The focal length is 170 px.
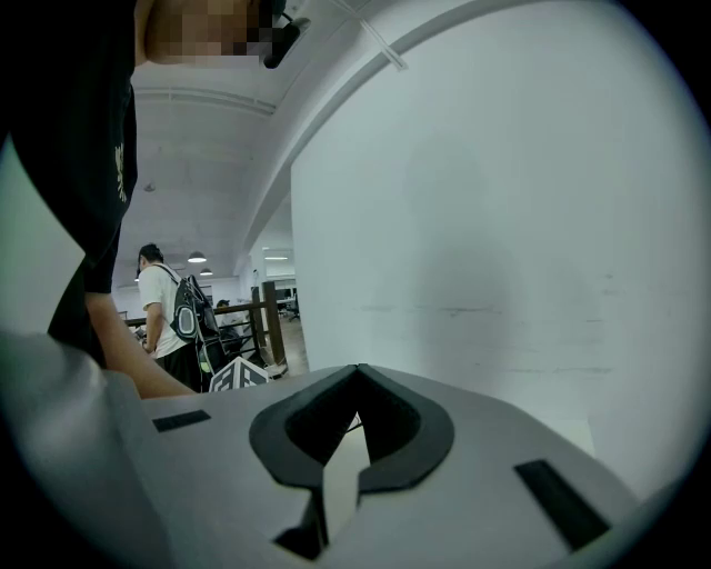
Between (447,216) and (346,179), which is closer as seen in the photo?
(447,216)

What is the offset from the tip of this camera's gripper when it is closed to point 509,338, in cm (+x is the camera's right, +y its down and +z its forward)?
(36.0, 7.9, 19.3)

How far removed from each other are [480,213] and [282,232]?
4.64 meters

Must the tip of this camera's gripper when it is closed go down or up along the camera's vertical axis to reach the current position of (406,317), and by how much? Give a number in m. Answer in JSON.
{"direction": "down", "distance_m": 0.060}

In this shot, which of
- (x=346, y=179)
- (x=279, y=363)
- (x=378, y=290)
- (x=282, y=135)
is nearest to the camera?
(x=378, y=290)

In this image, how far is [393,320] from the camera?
0.55 m

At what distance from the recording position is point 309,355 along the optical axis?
1.10 m

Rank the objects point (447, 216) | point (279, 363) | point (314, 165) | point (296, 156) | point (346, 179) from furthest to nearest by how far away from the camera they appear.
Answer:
point (279, 363)
point (296, 156)
point (314, 165)
point (346, 179)
point (447, 216)

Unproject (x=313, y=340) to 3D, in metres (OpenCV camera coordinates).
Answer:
(-0.278, 0.376, 1.016)

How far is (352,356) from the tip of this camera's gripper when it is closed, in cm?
69.5

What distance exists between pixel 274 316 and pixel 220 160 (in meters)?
2.95

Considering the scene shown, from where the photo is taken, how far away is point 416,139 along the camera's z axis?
418mm

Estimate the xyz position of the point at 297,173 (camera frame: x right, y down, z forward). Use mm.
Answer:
(-430, -769, 1038)

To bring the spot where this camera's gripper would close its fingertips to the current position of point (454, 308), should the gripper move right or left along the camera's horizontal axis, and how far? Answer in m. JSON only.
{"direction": "right", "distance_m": 0.262}

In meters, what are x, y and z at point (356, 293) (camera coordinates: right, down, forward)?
(-0.006, 0.050, 0.683)

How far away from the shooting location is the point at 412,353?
502 millimetres

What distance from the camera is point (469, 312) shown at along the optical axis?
37.2cm

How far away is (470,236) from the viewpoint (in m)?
0.36

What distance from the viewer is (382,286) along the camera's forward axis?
57.7 cm

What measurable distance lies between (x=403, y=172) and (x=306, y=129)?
832mm

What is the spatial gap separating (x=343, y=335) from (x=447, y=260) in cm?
56.2

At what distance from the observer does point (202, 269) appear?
4106mm

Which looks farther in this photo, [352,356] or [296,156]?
[296,156]

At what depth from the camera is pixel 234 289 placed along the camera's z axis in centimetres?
491.7

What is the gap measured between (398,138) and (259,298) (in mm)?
3362

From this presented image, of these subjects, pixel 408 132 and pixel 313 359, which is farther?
pixel 313 359

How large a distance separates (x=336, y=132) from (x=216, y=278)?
6103mm
